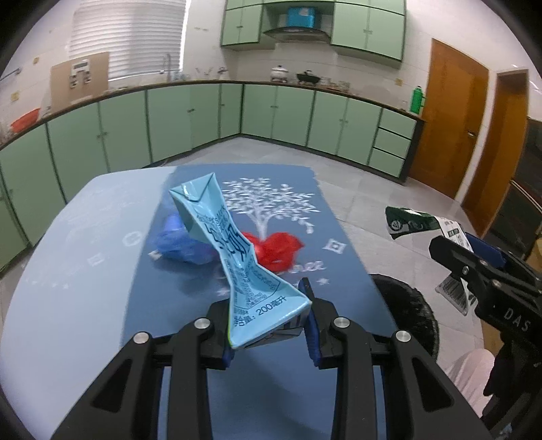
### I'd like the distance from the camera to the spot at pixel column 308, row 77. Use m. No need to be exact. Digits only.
1.89

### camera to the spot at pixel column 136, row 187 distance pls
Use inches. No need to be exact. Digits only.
14

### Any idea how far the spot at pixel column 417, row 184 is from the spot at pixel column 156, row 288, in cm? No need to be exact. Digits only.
272

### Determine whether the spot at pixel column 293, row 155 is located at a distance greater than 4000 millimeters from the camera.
No

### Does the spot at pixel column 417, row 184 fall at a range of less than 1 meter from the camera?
No

